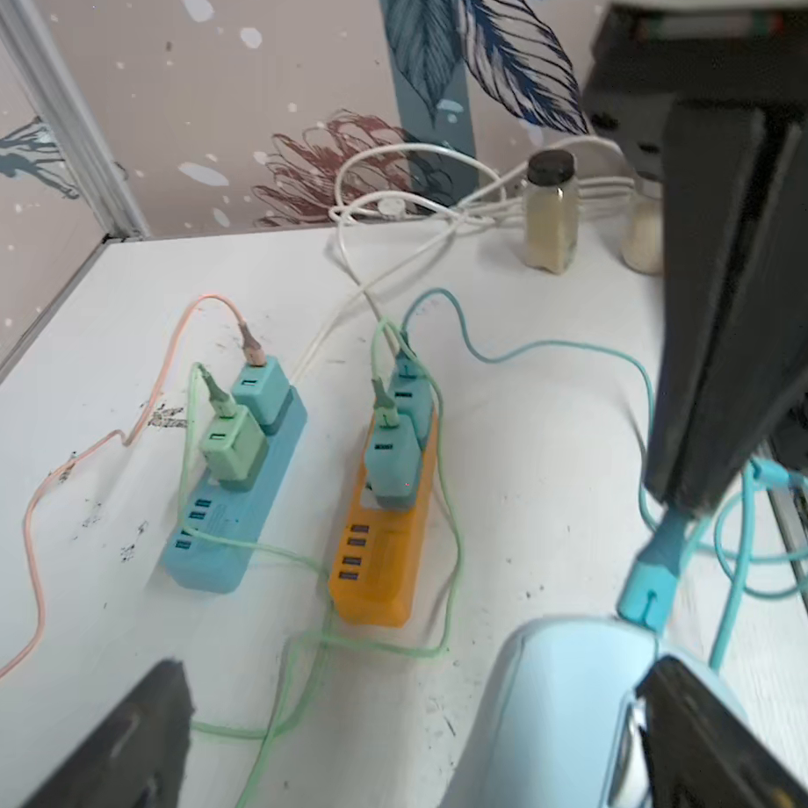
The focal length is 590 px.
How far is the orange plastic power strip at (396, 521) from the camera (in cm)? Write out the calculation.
Actual size ≈ 5.2 cm
Opposite edges: (349, 513), (425, 526)
Size in the image = √((425 − 349)² + (526 − 513)²) = 77 px
Depth = focal length × actual size ÷ size in the image = 590 × 5.2 ÷ 77 = 39.8 cm
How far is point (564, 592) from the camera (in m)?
0.378
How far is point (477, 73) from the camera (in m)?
0.657
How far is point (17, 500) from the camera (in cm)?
50.7
